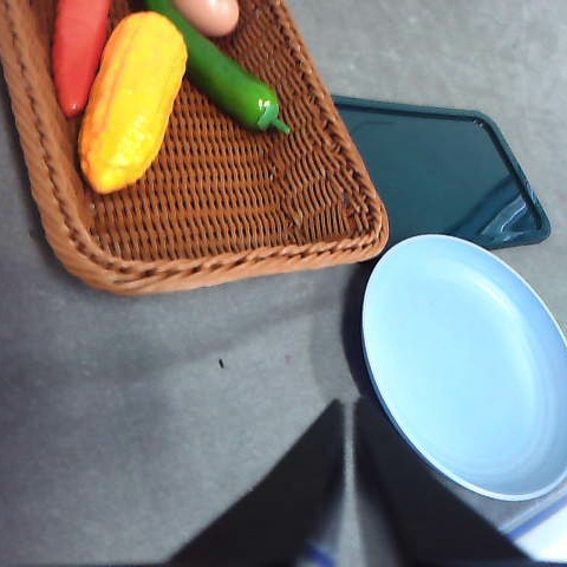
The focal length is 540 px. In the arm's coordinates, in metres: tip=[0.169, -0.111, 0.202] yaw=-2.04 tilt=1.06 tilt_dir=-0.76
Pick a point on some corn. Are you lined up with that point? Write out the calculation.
Corn: at (134, 99)
Where the gripper would land if lowered vertically: (175, 554)
Gap right in the picture ~ -0.079 m
Gap up in the picture ~ 0.214 m
Picture right, in the arm's axes = (cos(yaw), sin(yaw)) = (cos(-2.04), sin(-2.04)) = (-0.452, -0.892)
Picture up, in the arm's axes = (-sin(yaw), cos(yaw)) = (0.892, -0.452)
Move = gap right * picture right + gap up * picture up = -0.079 * (-0.452, -0.892) + 0.214 * (0.892, -0.452) = (0.227, -0.026) m
Goal = tip + move = (0.169, -0.111) + (0.227, -0.026) = (0.396, -0.137) m
Distance to move = sqrt(0.227**2 + (-0.026)**2) = 0.228 m
Lined up (within 0.02 m)? 0.228 >= 0.02, so no
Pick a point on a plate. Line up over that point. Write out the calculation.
Plate: at (473, 360)
Where the gripper would land if lowered vertically: (175, 554)
Gap right in the picture ~ 0.201 m
Gap up in the picture ~ 0.150 m
Picture right, in the arm's axes = (cos(yaw), sin(yaw)) = (cos(-2.04), sin(-2.04)) = (-0.452, -0.892)
Picture up, in the arm's axes = (-sin(yaw), cos(yaw)) = (0.892, -0.452)
Move = gap right * picture right + gap up * picture up = 0.201 * (-0.452, -0.892) + 0.150 * (0.892, -0.452) = (0.043, -0.247) m
Goal = tip + move = (0.169, -0.111) + (0.043, -0.247) = (0.212, -0.358) m
Distance to move = sqrt(0.043**2 + (-0.247)**2) = 0.251 m
Already lined up (within 0.02 m)? 0.251 >= 0.02, so no
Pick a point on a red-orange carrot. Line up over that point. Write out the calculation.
Red-orange carrot: at (80, 46)
Where the gripper would land if lowered vertically: (175, 554)
Gap right in the picture ~ -0.118 m
Gap up in the picture ~ 0.260 m
Picture right, in the arm's axes = (cos(yaw), sin(yaw)) = (cos(-2.04), sin(-2.04)) = (-0.452, -0.892)
Picture up, in the arm's axes = (-sin(yaw), cos(yaw)) = (0.892, -0.452)
Move = gap right * picture right + gap up * picture up = -0.118 * (-0.452, -0.892) + 0.260 * (0.892, -0.452) = (0.285, -0.012) m
Goal = tip + move = (0.169, -0.111) + (0.285, -0.012) = (0.454, -0.123) m
Distance to move = sqrt(0.285**2 + (-0.012)**2) = 0.285 m
Already lined up (within 0.02 m)? 0.285 >= 0.02, so no
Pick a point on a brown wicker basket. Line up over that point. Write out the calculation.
Brown wicker basket: at (229, 261)
Where the gripper would land if lowered vertically: (175, 554)
Gap right in the picture ~ -0.012 m (measured parallel to the ground, though from here the point appears right of the landing spot)
Gap up in the picture ~ 0.124 m
Picture right, in the arm's axes = (cos(yaw), sin(yaw)) = (cos(-2.04), sin(-2.04)) = (-0.452, -0.892)
Picture up, in the arm's axes = (-sin(yaw), cos(yaw)) = (0.892, -0.452)
Move = gap right * picture right + gap up * picture up = -0.012 * (-0.452, -0.892) + 0.124 * (0.892, -0.452) = (0.116, -0.045) m
Goal = tip + move = (0.169, -0.111) + (0.116, -0.045) = (0.285, -0.156) m
Distance to move = sqrt(0.116**2 + (-0.045)**2) = 0.124 m
Already lined up (within 0.02 m)? 0.124 >= 0.02, so no
